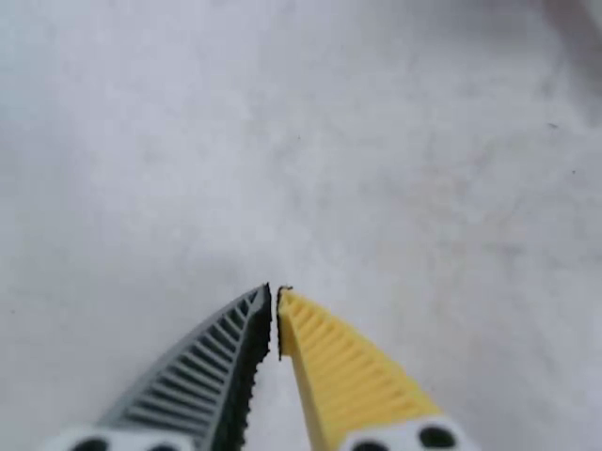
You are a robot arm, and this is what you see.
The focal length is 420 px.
The depth gap between the spot at (x=198, y=429) and the farther spot at (x=433, y=137) is 0.076 m.
The camera sees the spot at (x=452, y=178) at a depth of 0.153 m.
Along the camera's viewing axis, the spot at (x=197, y=15) is 0.159 m out.
Seen from the camera, the spot at (x=43, y=364) lies at a depth of 0.139 m.
